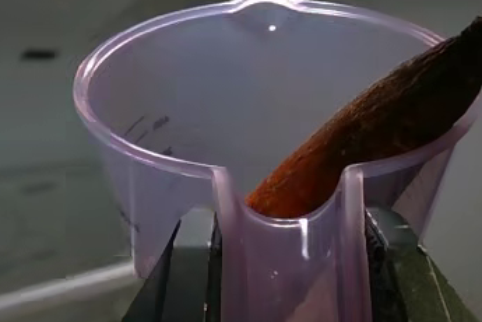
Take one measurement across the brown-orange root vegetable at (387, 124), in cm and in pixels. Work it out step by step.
Actual span ~ 1.5 cm
Edge pixels: (363, 91), (408, 152)
Span in pixels = sqrt((408 - 363)**2 + (152 - 91)**2) = 76 px
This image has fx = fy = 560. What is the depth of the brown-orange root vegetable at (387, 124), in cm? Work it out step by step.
Depth = focal length * actual span / span in pixels = 560 * 1.5 / 76 = 11.1 cm
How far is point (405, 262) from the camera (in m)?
0.078
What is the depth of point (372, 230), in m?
0.087
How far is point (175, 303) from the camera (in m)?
0.073
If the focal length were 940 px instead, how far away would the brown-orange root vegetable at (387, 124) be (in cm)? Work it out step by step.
Depth = focal length * actual span / span in pixels = 940 * 1.5 / 76 = 18.6 cm
